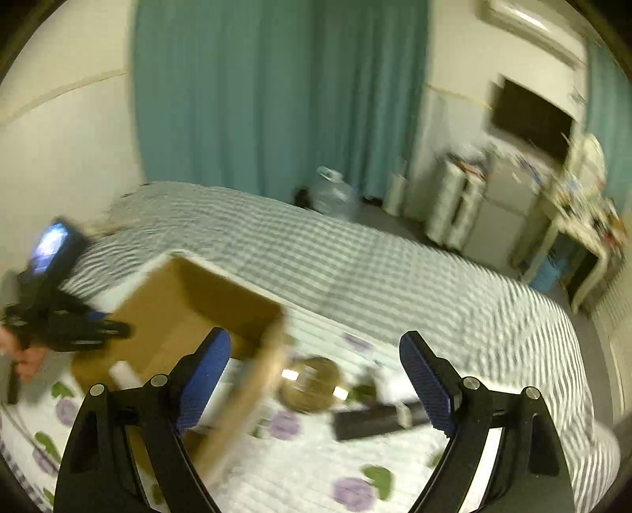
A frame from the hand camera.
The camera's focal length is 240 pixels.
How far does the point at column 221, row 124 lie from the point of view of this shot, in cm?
114.5 centimeters.
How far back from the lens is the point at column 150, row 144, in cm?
80.1 centimeters.
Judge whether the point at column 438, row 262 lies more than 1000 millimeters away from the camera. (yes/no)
No.
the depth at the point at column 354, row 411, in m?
0.261 meters.
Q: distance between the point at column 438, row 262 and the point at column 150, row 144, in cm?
116.8 centimeters.
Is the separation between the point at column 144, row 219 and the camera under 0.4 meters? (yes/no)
No.
